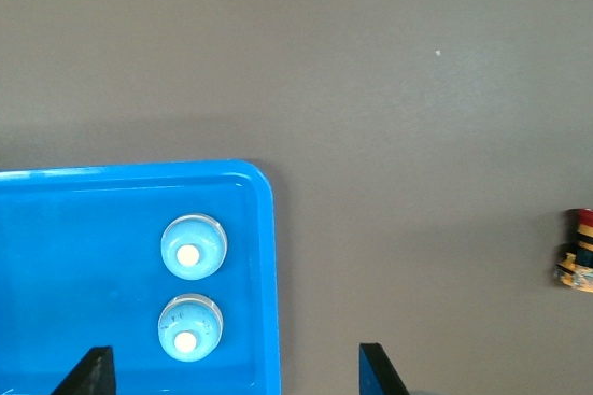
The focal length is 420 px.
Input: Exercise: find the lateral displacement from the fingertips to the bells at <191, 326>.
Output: Roughly 5.6 cm to the left.
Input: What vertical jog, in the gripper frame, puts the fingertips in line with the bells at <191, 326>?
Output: Go 8.4 cm down.
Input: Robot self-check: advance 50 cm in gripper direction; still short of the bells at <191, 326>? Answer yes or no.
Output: No
